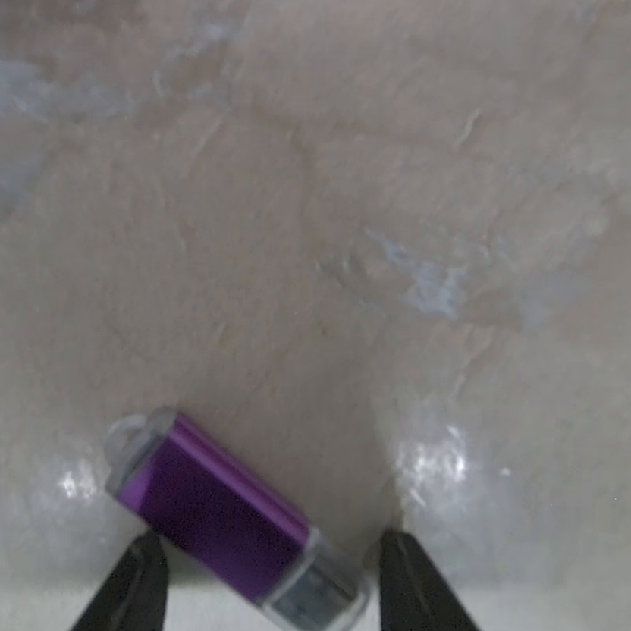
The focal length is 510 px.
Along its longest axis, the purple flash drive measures 5.4 cm.
